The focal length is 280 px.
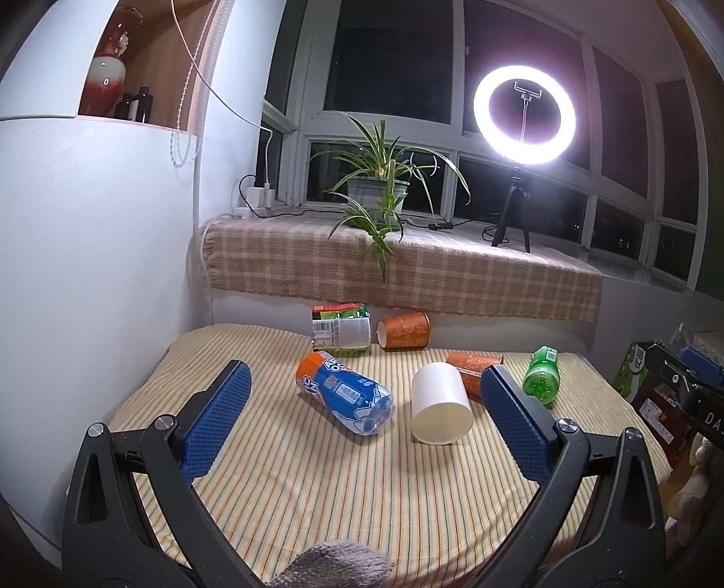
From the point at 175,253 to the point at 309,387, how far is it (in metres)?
0.377

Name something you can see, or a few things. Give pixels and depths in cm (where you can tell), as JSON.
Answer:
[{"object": "white cup", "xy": [440, 404], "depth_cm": 27.5}, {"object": "orange cup", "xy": [473, 371], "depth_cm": 37.0}, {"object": "plant", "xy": [385, 190]}, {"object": "green bottle", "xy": [542, 373], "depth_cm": 34.8}, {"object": "green-labelled bottle", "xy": [342, 329], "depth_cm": 44.5}, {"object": "striped tablecloth", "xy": [317, 489], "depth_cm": 22.4}]

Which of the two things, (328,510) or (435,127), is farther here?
(435,127)

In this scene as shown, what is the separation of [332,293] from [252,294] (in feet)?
0.563

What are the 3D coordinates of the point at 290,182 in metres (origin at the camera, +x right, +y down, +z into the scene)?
(-0.316, -0.461, 1.140)

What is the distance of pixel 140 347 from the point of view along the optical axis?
1.191 feet

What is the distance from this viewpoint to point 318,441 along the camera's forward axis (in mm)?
290

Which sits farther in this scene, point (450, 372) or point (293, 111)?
point (293, 111)

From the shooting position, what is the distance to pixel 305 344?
493mm

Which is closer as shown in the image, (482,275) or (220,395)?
(220,395)

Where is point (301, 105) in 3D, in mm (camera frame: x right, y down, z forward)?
(-275, -818, 1043)

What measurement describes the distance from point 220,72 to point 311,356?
24.37 inches

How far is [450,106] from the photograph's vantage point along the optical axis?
1047 mm

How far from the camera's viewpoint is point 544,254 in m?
0.576

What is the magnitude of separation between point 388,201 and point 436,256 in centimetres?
13.8

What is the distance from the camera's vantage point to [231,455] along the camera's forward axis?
0.242 m

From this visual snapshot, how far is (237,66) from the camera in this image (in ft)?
1.544

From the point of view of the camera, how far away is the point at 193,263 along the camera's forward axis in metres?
0.516
